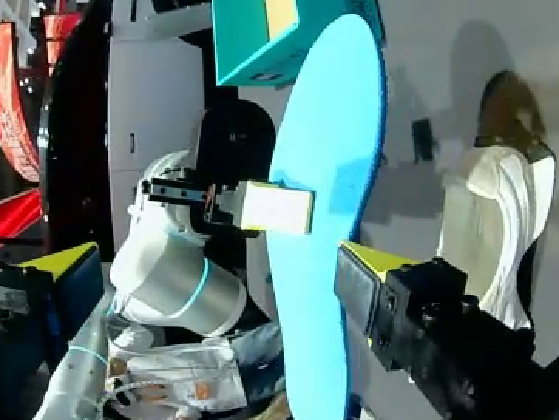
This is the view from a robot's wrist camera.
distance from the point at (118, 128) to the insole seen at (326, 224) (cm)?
249.4 centimeters.
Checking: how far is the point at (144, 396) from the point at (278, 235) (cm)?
149.8 centimeters.
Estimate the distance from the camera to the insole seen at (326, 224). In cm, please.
15.6 centimeters.
